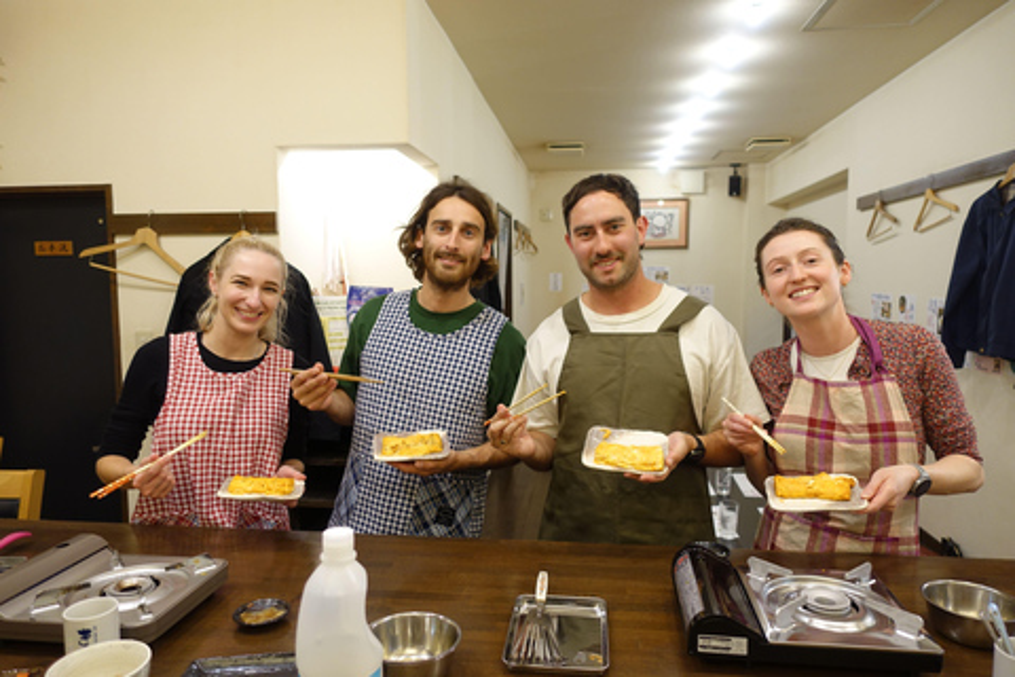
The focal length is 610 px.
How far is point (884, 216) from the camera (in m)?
4.938
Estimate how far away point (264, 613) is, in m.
1.217
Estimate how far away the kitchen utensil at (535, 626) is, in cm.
114.5
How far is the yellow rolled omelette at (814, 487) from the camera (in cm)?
149.1
